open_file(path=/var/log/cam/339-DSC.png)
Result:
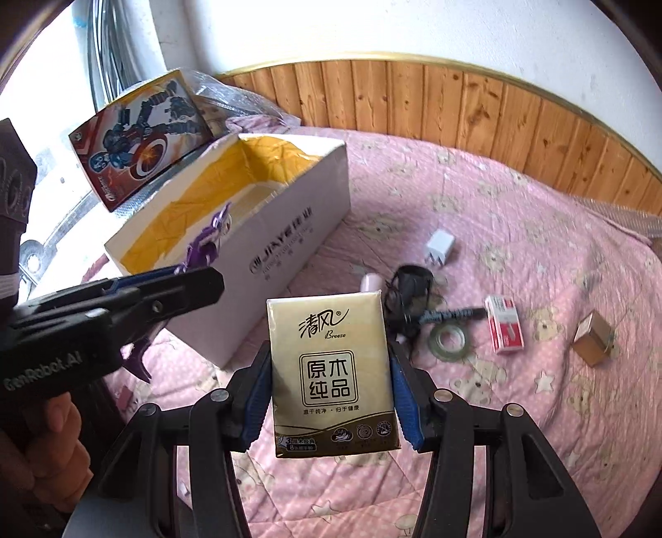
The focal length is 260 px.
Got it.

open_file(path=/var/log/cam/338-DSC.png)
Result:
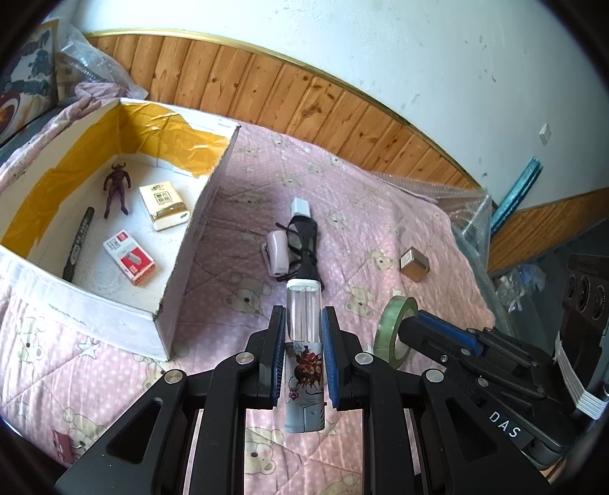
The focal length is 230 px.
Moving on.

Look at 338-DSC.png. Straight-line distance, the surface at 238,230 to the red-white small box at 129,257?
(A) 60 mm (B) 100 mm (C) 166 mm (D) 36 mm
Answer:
C
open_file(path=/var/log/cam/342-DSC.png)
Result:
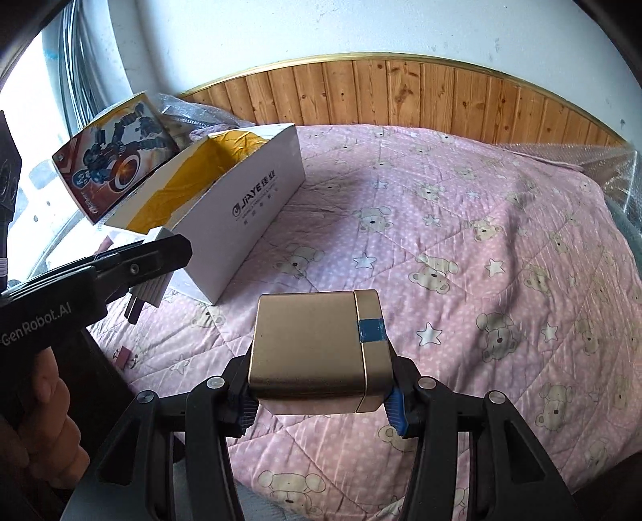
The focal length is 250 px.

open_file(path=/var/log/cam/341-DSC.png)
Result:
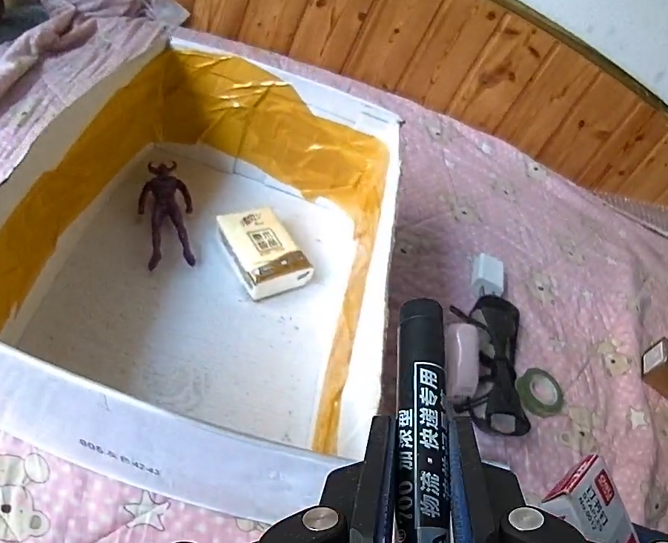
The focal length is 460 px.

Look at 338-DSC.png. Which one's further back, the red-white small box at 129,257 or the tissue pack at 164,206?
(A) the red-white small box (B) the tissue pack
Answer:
B
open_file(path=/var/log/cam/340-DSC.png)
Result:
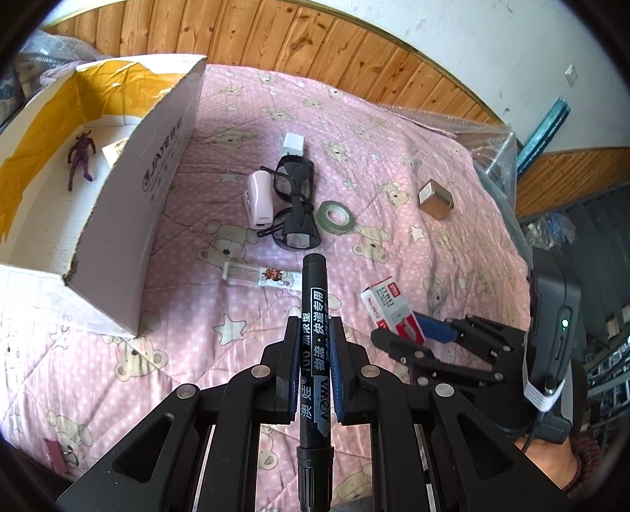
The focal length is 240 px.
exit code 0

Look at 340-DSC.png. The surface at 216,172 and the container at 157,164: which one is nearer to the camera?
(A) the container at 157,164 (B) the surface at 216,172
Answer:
A
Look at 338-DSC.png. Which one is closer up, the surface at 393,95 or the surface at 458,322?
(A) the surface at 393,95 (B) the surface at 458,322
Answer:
B
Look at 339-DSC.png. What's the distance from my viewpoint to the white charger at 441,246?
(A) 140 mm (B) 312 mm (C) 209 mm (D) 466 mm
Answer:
B
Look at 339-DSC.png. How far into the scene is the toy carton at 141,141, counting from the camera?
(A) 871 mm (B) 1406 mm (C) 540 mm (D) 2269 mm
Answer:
C
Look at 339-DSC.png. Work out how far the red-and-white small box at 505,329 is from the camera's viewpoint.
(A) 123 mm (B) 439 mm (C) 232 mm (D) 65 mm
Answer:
C
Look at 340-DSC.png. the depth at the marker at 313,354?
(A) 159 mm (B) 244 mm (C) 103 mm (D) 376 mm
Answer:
C
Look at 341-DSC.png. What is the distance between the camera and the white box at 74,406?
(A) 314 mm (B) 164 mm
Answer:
B
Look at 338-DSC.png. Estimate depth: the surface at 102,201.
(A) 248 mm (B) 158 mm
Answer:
A
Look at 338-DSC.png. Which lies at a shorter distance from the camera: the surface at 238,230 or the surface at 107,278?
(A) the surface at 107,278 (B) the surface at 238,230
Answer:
A
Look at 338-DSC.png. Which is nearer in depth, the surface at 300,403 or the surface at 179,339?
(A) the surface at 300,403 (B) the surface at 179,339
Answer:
A
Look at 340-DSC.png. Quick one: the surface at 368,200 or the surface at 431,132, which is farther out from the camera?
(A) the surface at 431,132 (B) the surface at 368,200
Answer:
A
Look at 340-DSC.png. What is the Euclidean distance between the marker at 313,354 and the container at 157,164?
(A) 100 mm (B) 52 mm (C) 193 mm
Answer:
C
